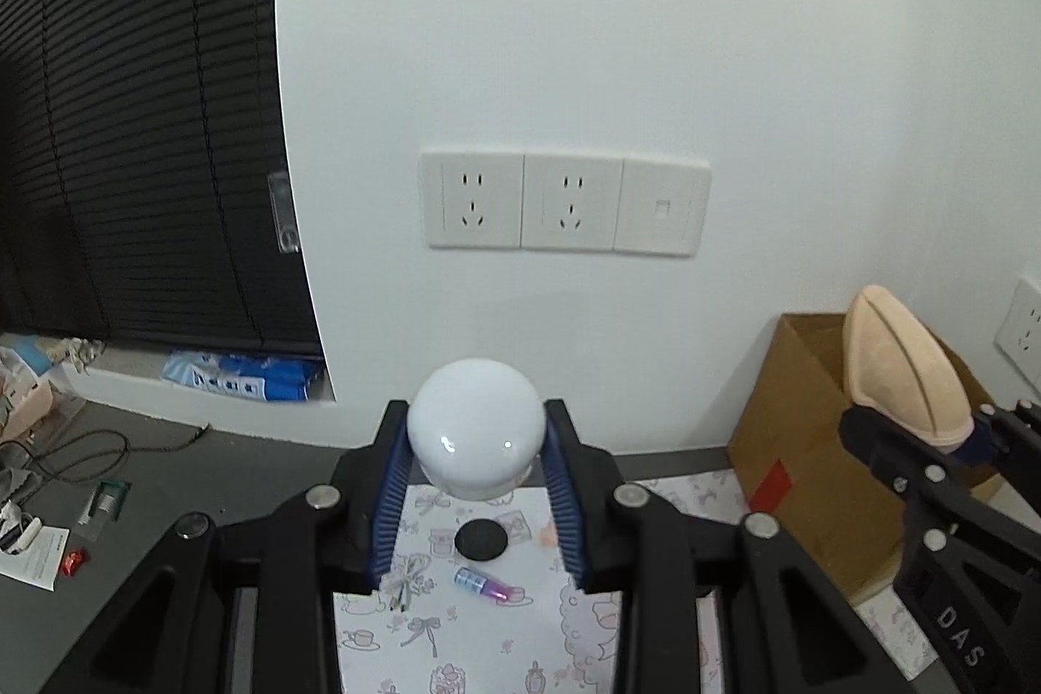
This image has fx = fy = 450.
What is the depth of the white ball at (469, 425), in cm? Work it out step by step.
Real size: about 3.4 cm
Endpoints: (413, 398), (534, 456)
Size in pixels = sqrt((534 - 413)^2 + (456 - 398)^2) = 134 px
Depth = focal length * real size / size in pixels = 450 * 3.4 / 134 = 11.4 cm
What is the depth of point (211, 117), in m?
0.371
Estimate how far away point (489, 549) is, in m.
0.405
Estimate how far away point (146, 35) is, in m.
0.318
